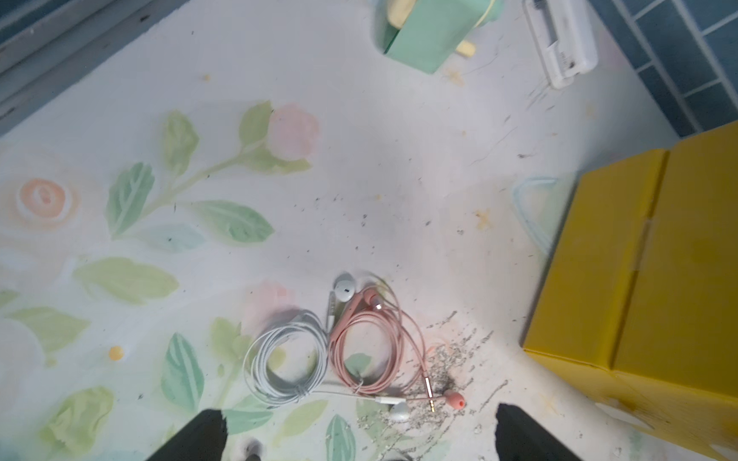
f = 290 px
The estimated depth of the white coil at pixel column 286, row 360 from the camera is 8.0 inches.
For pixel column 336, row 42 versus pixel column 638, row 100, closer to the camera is pixel column 336, row 42.
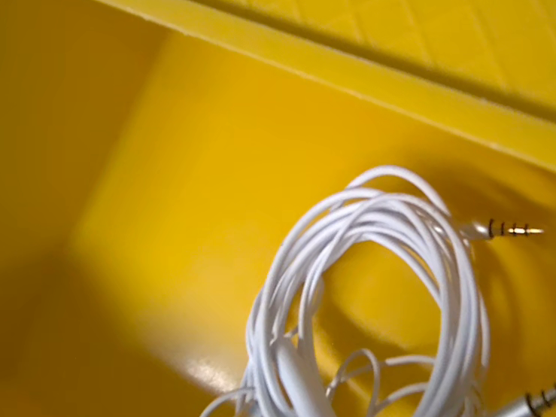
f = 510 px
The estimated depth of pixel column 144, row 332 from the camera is 7.4 inches.
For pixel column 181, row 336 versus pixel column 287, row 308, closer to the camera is pixel column 287, row 308.
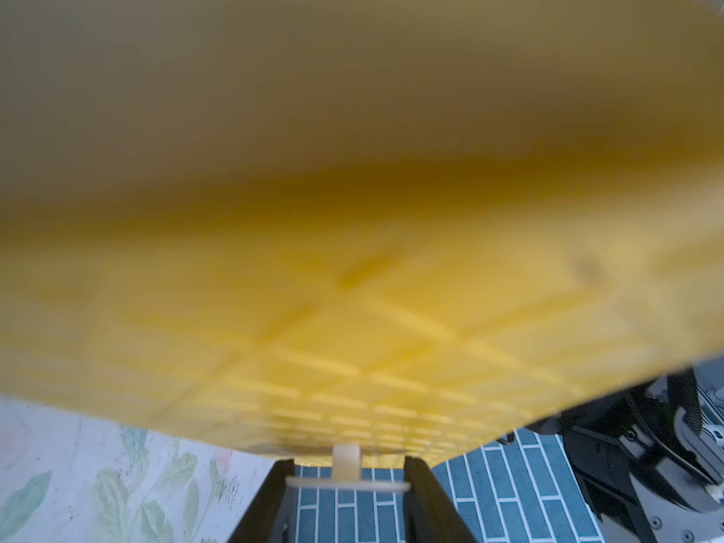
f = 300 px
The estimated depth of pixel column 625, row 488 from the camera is 7.4 inches.
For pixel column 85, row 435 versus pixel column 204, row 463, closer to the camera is pixel column 85, row 435.
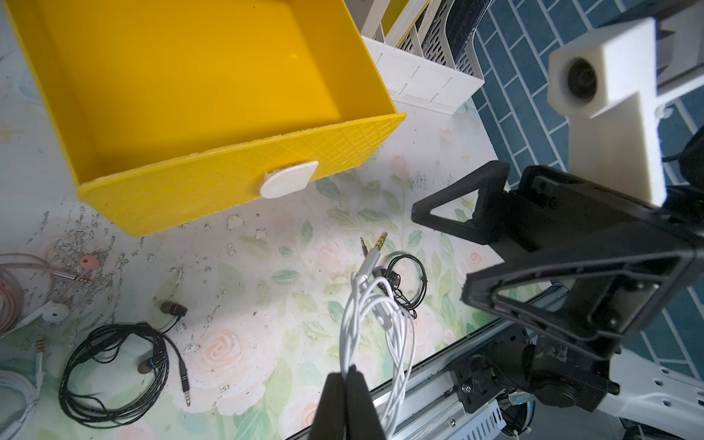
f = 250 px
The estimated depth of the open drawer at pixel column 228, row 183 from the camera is 5.3 inches.
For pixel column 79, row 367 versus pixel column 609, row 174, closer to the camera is pixel column 609, row 174.
